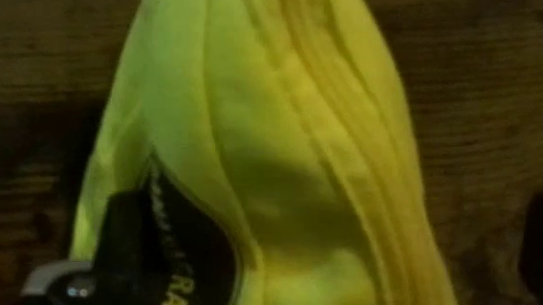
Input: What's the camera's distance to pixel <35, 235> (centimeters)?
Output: 17.7 centimeters, roughly.
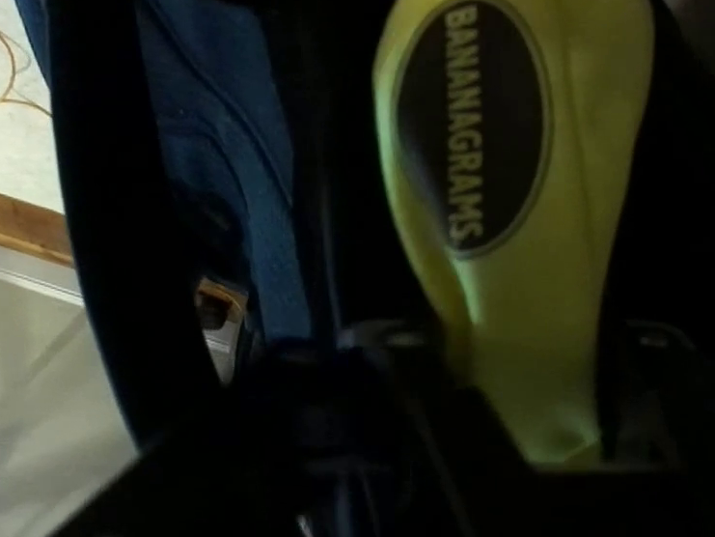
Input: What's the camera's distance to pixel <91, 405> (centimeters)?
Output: 301.2 centimeters, roughly.
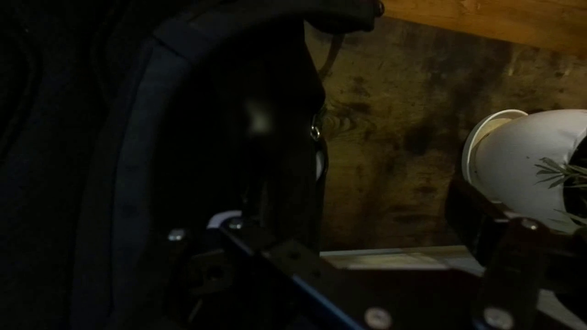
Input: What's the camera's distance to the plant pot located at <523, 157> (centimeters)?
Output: 45.4 centimeters, roughly.
